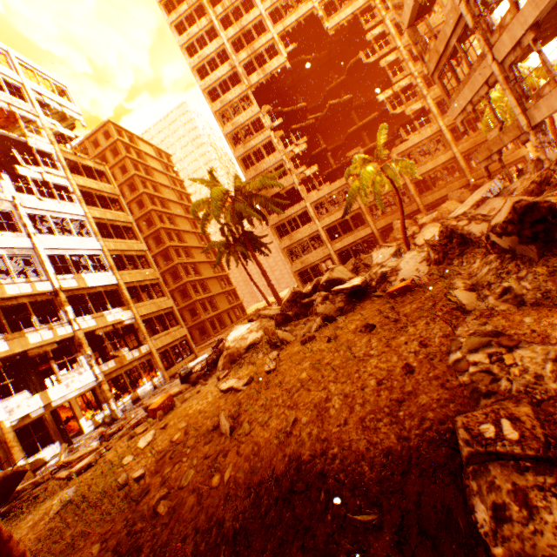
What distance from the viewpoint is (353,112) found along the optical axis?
36.0 m

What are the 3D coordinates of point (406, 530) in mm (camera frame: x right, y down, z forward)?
(1270, 2493, 2756)

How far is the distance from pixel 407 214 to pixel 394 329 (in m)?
27.8

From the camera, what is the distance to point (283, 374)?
5.88m

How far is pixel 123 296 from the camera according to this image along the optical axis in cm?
2198

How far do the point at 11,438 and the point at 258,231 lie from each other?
70.2 meters

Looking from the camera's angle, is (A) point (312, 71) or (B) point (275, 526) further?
(A) point (312, 71)

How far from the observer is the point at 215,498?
4289mm

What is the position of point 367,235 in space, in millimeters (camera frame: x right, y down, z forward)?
(9674, -4672, 30203)

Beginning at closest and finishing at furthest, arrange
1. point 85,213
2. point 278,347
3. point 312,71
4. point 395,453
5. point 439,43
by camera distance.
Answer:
point 395,453, point 278,347, point 439,43, point 85,213, point 312,71

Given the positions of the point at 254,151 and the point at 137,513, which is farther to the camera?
the point at 254,151

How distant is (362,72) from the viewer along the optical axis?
113 ft

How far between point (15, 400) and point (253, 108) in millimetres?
32916

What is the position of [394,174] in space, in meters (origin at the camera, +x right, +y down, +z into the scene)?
(7.43, -6.65, 17.81)

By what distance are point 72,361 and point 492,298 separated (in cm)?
3765

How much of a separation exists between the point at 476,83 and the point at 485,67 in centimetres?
102

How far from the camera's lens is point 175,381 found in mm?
19312

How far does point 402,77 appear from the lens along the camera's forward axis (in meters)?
28.2

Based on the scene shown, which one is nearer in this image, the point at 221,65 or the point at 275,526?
the point at 275,526

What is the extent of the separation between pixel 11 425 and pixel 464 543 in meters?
17.5

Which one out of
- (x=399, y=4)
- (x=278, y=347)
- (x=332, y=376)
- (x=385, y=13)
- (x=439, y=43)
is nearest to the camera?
(x=332, y=376)

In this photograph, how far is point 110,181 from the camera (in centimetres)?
2711

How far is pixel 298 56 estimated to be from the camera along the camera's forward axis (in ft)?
116
